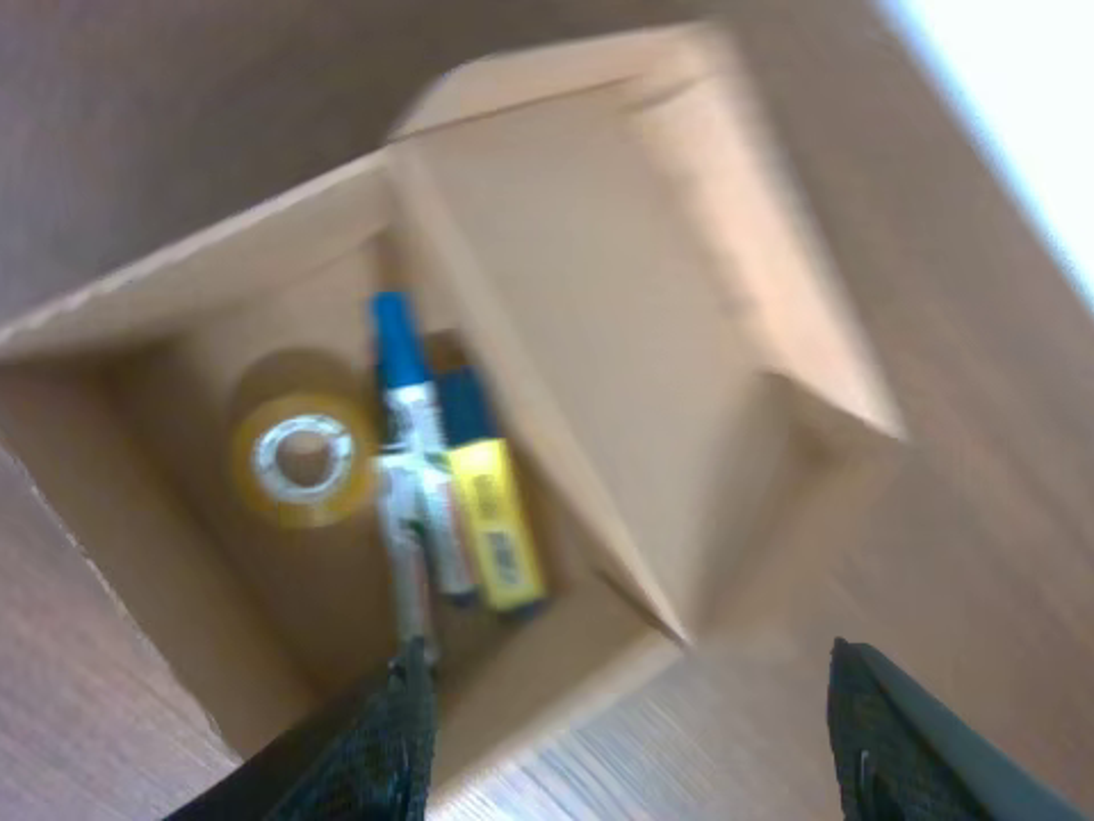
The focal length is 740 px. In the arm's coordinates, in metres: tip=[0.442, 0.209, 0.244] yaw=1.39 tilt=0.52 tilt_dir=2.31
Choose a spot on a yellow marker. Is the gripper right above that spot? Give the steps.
Yellow marker: at (484, 477)
Going straight down, the gripper lands at: (460, 475)
Offset right in the image ≈ 0.010 m
Offset up in the image ≈ -0.001 m
Image right, in the arm's axes = (cos(yaw), sin(yaw)) = (cos(1.39), sin(1.39)) = (0.180, 0.984)
Image up, in the arm's axes = (-sin(yaw), cos(yaw)) = (-0.984, 0.180)
Move = offset right * image right + offset up * image up = 0.010 * (0.180, 0.984) + (-0.001) * (-0.984, 0.180) = (0.003, 0.010) m
Goal = tip + move = (0.442, 0.209) + (0.003, 0.010) = (0.445, 0.219) m
Length of the move = sqrt(0.003^2 + 0.010^2) = 0.010 m
Lined up (within 0.02 m)? 0.010 < 0.02, so yes
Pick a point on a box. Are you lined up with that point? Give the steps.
Box: at (568, 204)
Going straight down, the gripper lands at: (460, 475)
Offset right in the image ≈ 0.033 m
Offset up in the image ≈ 0.105 m
Image right, in the arm's axes = (cos(yaw), sin(yaw)) = (cos(1.39), sin(1.39)) = (0.180, 0.984)
Image up, in the arm's axes = (-sin(yaw), cos(yaw)) = (-0.984, 0.180)
Move = offset right * image right + offset up * image up = 0.033 * (0.180, 0.984) + 0.105 * (-0.984, 0.180) = (-0.097, 0.051) m
Goal = tip + move = (0.442, 0.209) + (-0.097, 0.051) = (0.345, 0.260) m
Length of the move = sqrt((-0.097)^2 + 0.051^2) = 0.110 m
Lined up (within 0.02 m)? 0.110 >= 0.02, so no
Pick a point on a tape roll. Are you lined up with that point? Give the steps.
Tape roll: at (306, 448)
Going straight down, the gripper lands at: (460, 475)
Offset right in the image ≈ -0.062 m
Offset up in the image ≈ 0.012 m
Image right, in the arm's axes = (cos(yaw), sin(yaw)) = (cos(1.39), sin(1.39)) = (0.180, 0.984)
Image up, in the arm's axes = (-sin(yaw), cos(yaw)) = (-0.984, 0.180)
Move = offset right * image right + offset up * image up = -0.062 * (0.180, 0.984) + 0.012 * (-0.984, 0.180) = (-0.023, -0.059) m
Goal = tip + move = (0.442, 0.209) + (-0.023, -0.059) = (0.419, 0.150) m
Length of the move = sqrt((-0.023)^2 + (-0.059)^2) = 0.063 m
Lined up (within 0.02 m)? 0.063 >= 0.02, so no
